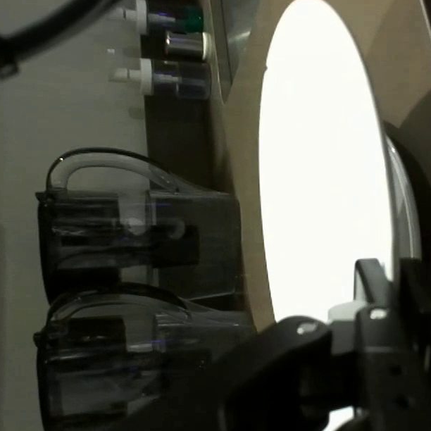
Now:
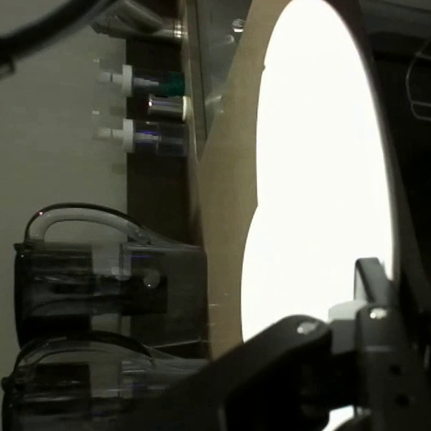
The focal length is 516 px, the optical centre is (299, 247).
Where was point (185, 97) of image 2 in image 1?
[205, 34]
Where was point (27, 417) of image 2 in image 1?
[63, 374]
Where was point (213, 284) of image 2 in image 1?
[248, 233]
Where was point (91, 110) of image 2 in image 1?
[105, 48]
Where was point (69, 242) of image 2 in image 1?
[93, 190]
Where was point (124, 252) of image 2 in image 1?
[149, 200]
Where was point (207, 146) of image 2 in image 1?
[233, 87]
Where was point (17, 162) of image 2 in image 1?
[29, 107]
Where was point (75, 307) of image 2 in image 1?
[103, 259]
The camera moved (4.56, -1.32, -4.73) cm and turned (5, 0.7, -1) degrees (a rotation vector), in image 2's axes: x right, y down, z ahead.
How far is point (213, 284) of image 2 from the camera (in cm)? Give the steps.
In image 1: (248, 233)
Lens distortion: small
Without the rotation = (248, 233) rotated by (-5, -0.7, 1) degrees = (241, 277)
Disparity in x = 241 - 213 = 28 px
Pixels from centre = 241 - 299 = -58 px
Depth = (focal length * move right - pixels from centre * move ahead) / disparity = (516 * 4.56 - (-58) * (-4.73)) / 28 = (2352.96 - 274.34) / 28 = 2078.62 / 28 = 74.2 cm
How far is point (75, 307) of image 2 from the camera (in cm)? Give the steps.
In image 1: (103, 259)
Lens distortion: small
Without the rotation = (103, 259) rotated by (-5, -0.7, 1) degrees = (94, 301)
Disparity in x = 94 - 75 = 19 px
Pixels from centre = 94 - 299 = -205 px
Depth = (focal length * move right - pixels from centre * move ahead) / disparity = (516 * 4.56 - (-205) * (-4.73)) / 19 = (2352.96 - 969.65) / 19 = 1383.31 / 19 = 72.8 cm
